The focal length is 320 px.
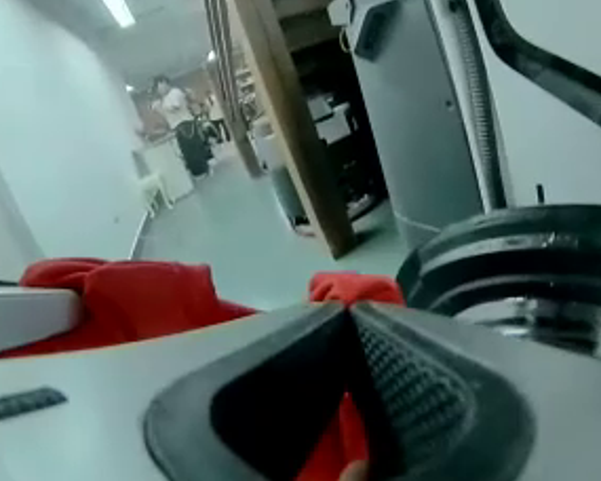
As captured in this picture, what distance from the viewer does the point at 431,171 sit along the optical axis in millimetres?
597

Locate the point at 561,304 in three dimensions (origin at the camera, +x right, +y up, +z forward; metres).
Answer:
(0.222, -0.071, 0.229)

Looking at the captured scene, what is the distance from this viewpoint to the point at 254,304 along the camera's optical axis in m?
1.519

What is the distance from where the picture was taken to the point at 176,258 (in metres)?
2.289

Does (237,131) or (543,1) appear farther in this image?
(237,131)

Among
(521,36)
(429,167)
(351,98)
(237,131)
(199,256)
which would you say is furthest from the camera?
(237,131)

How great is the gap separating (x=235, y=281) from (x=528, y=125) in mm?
1582

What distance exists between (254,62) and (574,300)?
1.227 m

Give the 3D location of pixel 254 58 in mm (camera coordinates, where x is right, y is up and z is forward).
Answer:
(-199, 681, 1079)

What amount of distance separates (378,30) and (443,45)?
145 millimetres

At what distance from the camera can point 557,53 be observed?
11.38 inches

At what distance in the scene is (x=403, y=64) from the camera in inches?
19.54

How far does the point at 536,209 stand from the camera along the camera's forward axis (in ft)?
0.763

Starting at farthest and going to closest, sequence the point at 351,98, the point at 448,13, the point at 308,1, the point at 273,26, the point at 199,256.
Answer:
the point at 199,256 > the point at 351,98 > the point at 308,1 > the point at 273,26 > the point at 448,13

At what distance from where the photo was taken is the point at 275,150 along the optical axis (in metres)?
1.554

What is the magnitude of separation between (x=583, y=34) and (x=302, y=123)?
1.071 metres

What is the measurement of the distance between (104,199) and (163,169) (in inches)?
52.93

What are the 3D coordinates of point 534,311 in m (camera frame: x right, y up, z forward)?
(0.208, -0.077, 0.250)

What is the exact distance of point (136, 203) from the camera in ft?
9.982

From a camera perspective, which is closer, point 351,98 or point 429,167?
point 429,167

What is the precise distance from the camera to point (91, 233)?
186.5 centimetres

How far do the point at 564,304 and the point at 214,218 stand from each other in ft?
8.748
